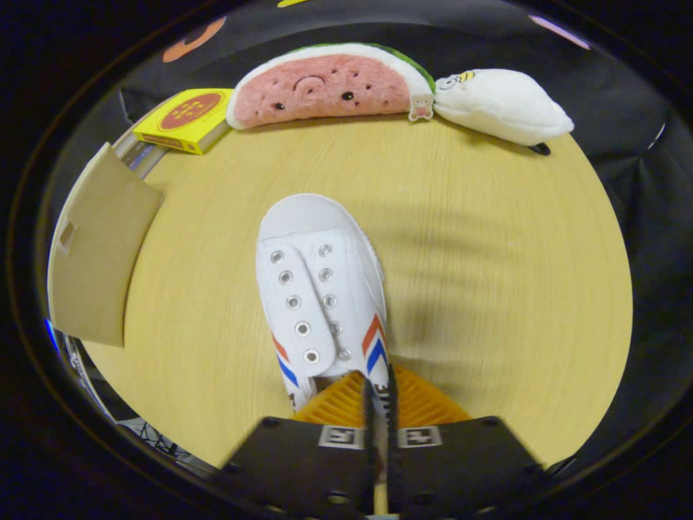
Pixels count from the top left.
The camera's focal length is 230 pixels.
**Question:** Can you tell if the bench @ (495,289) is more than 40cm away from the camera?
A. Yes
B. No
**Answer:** B

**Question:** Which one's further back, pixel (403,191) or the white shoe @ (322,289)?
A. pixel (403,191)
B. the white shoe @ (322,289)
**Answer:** A

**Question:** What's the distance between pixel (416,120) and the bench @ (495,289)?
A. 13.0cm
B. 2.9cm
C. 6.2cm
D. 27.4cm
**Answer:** D

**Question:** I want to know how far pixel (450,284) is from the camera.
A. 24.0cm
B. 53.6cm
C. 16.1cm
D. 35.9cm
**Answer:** C

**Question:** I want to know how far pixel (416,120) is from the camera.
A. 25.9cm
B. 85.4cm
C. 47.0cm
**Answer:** A

